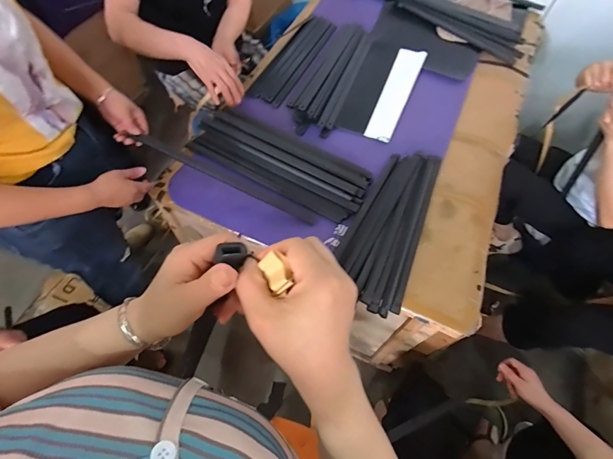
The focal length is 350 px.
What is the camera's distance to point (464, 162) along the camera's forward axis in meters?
0.936

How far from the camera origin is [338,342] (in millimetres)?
244

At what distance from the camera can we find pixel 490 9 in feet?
4.019

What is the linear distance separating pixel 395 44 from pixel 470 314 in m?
0.916

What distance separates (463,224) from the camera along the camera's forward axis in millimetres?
837

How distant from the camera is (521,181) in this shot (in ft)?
4.028

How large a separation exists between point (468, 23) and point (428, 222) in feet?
2.763

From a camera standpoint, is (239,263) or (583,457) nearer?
(239,263)

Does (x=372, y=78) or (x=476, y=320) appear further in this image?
(x=372, y=78)

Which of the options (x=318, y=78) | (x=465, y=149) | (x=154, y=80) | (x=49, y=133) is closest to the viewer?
(x=49, y=133)

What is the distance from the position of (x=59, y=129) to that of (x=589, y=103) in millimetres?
1565

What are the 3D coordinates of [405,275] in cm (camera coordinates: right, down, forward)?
(20.8, 9.6, 72.6)

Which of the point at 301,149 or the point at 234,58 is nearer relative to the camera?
the point at 301,149

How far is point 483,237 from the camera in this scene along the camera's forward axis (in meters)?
0.831

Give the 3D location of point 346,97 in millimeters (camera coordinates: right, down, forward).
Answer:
(119, -389, 1018)

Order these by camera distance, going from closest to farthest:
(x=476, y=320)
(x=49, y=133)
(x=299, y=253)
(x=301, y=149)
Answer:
(x=299, y=253), (x=49, y=133), (x=476, y=320), (x=301, y=149)

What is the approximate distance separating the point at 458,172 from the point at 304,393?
0.833 meters

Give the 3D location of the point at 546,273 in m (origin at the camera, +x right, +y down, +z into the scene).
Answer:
(0.976, 0.179, 1.411)

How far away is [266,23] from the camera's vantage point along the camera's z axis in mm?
1534

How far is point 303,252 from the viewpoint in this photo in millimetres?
251

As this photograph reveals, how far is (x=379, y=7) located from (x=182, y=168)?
971 mm

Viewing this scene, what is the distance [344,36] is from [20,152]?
99.4 cm

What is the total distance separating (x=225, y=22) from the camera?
3.364ft
